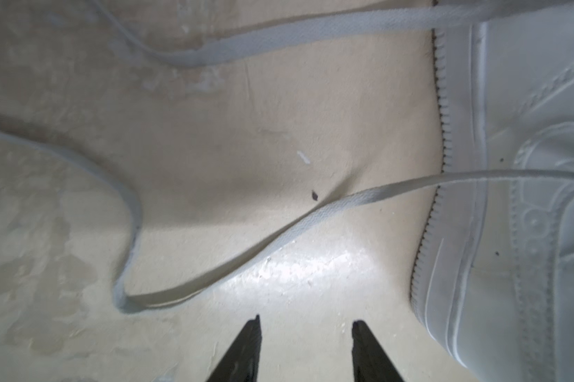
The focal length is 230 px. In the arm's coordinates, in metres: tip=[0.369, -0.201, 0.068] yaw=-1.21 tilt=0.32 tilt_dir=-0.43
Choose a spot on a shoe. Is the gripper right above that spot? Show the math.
Shoe: pixel (533, 283)
Where the gripper would land: (282, 268)
Offset right in the image ≈ 0.095 m
Offset up in the image ≈ 0.017 m (as if seen from straight overhead; perspective puts the point's pixel below the landing spot)
Image right, in the arm's axes = (cos(yaw), sin(yaw)) = (cos(-1.21), sin(-1.21)) = (0.353, -0.936)
Image up, in the arm's axes = (-sin(yaw), cos(yaw)) = (0.936, 0.353)
Move = offset right * image right + offset up * image up = 0.095 * (0.353, -0.936) + 0.017 * (0.936, 0.353) = (0.049, -0.083) m
New position = tip + move = (0.369, -0.201) + (0.049, -0.083) = (0.418, -0.284) m
Length of the move = sqrt(0.049^2 + (-0.083)^2) = 0.096 m
Lined up (within 0.02 m)? 0.096 >= 0.02, so no
